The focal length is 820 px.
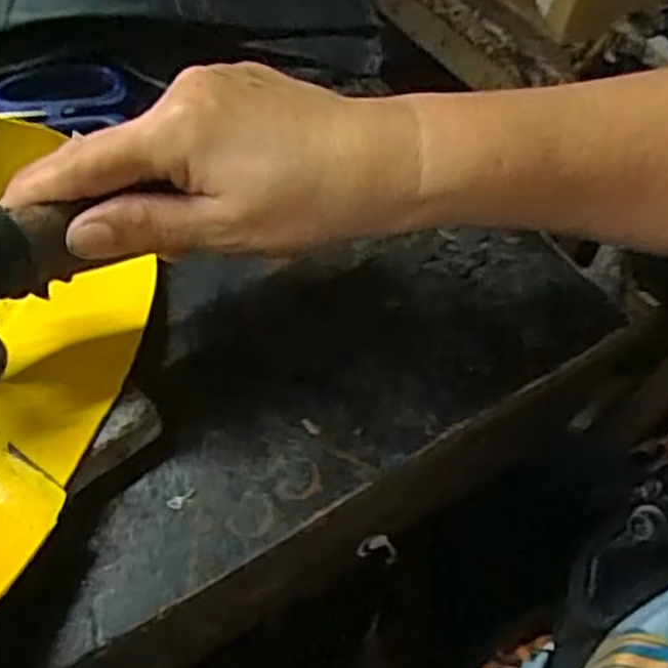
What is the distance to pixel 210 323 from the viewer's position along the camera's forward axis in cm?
36.1

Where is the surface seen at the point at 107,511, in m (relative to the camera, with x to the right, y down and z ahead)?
(-0.088, 0.069, 0.306)

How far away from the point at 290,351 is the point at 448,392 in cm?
7.0

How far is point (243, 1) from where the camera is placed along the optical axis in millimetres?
460

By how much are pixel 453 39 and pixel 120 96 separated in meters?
0.717

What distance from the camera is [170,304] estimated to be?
0.365m

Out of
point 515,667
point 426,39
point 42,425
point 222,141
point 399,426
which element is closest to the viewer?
point 222,141

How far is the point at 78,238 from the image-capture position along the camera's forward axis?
282 millimetres

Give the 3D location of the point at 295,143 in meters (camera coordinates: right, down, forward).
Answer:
(-0.013, -0.062, 0.274)

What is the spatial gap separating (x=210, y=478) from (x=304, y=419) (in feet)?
0.154

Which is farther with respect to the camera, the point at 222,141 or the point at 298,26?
the point at 298,26

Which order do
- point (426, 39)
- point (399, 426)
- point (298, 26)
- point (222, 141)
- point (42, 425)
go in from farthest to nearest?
point (426, 39) → point (298, 26) → point (399, 426) → point (42, 425) → point (222, 141)

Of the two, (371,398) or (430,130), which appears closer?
(430,130)

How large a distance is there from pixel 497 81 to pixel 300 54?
639 millimetres

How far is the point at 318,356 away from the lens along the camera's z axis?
35.6 cm

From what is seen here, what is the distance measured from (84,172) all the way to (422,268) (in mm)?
173

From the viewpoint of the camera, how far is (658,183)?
309 mm

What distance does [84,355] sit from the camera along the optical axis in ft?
1.053

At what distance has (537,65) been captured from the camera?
1.022 m

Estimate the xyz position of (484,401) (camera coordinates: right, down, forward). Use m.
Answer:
(0.063, 0.029, 0.353)

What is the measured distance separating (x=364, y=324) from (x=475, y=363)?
5.1cm

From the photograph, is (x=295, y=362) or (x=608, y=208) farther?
(x=295, y=362)

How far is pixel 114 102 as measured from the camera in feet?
1.435
